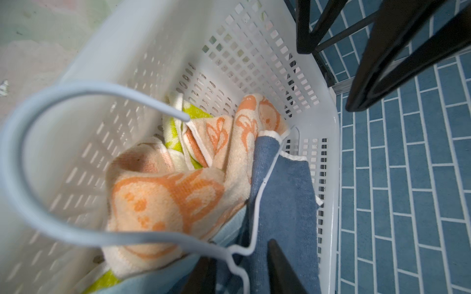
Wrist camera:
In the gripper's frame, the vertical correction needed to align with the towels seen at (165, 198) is 2.6 cm up.
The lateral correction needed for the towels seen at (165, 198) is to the left.
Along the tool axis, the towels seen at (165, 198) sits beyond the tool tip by 0.8 cm.
